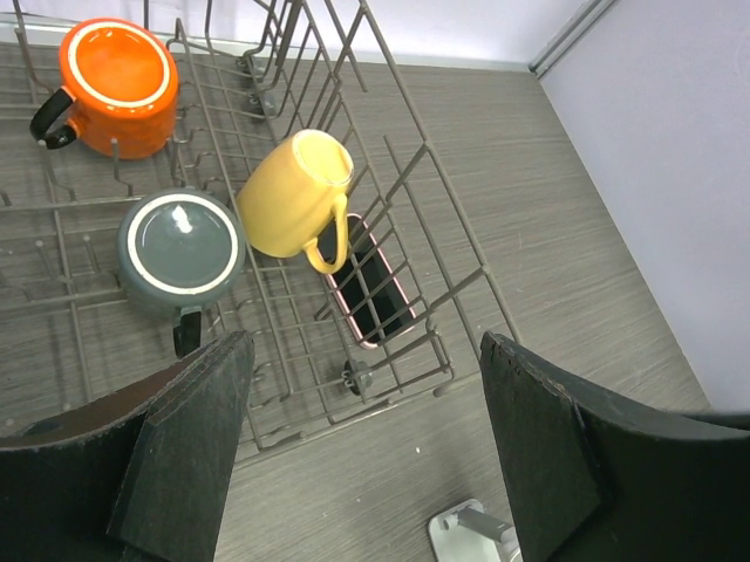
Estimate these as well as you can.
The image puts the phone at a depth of 51.3 centimetres.
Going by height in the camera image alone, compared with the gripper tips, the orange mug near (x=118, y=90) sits higher.
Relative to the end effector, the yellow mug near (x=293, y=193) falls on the left.
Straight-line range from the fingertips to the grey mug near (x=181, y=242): 21.4 centimetres.
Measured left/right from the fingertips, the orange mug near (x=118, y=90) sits 19.4 centimetres left.
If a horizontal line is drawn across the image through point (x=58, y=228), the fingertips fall below it.
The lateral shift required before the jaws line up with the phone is 2.0 centimetres right.
